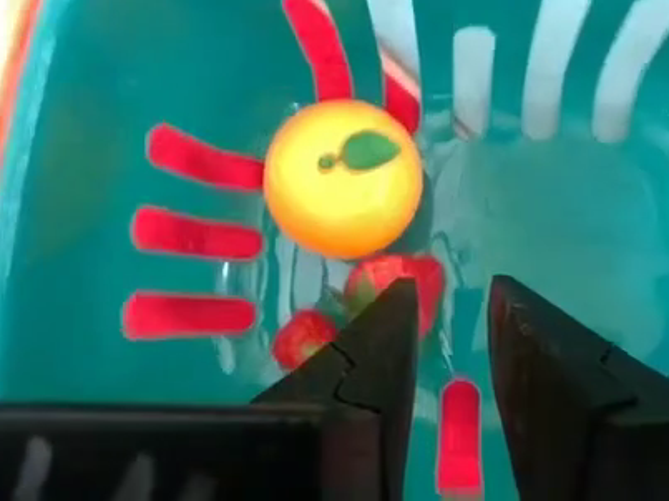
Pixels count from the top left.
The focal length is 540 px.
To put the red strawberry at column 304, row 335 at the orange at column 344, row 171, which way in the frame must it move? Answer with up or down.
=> Up.
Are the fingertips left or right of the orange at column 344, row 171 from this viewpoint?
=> Right.
